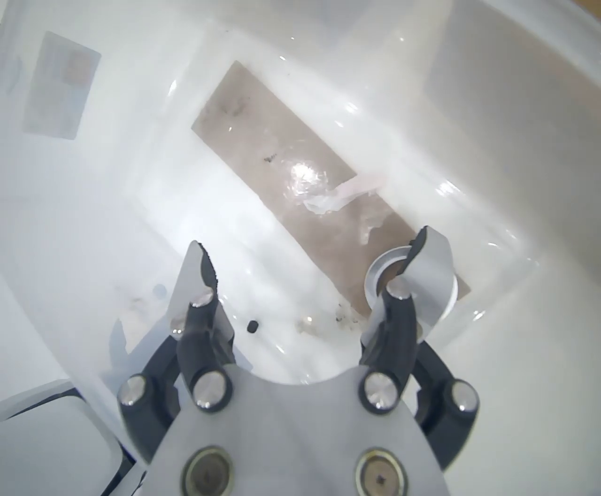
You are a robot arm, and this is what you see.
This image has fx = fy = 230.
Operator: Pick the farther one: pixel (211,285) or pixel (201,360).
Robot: pixel (211,285)
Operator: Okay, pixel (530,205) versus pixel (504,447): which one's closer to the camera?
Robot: pixel (530,205)
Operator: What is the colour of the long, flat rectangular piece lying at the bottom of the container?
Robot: Brown
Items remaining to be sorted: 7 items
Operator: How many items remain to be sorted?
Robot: 7 items
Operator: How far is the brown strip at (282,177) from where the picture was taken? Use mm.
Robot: 152
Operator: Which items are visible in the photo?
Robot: A robotic gripper, a white container, a flat brown strip, a round ring-like object and a small dark piece are visible.
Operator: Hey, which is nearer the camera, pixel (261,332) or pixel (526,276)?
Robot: pixel (526,276)
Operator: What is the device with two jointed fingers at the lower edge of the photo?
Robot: It is a robotic gripper.
